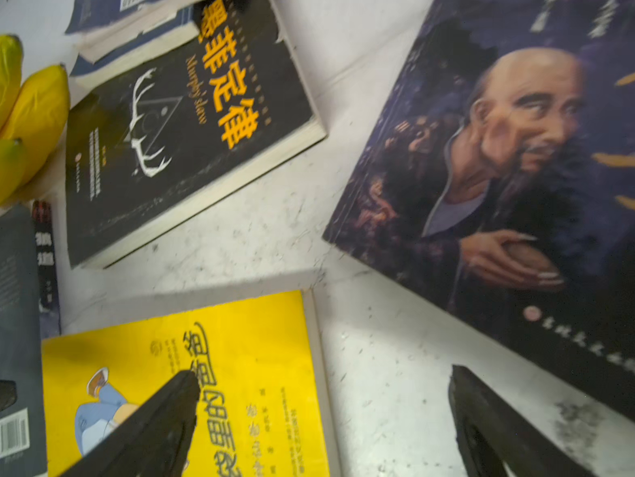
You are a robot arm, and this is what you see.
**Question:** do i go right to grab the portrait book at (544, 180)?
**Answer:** yes

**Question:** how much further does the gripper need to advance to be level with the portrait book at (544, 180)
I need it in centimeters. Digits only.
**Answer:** 4.6

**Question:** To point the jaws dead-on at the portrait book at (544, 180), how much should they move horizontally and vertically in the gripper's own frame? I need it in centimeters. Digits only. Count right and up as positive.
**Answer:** (9.5, 5.2)

